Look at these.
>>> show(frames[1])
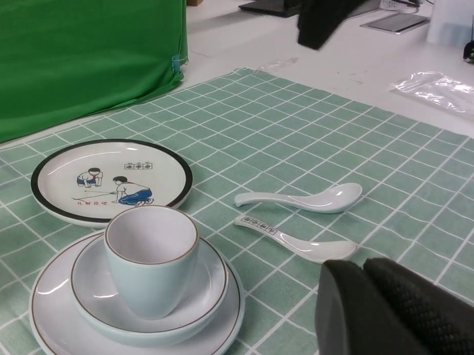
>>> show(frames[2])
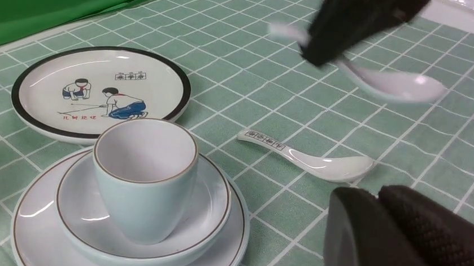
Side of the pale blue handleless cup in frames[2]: left.
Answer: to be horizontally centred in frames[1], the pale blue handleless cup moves right.
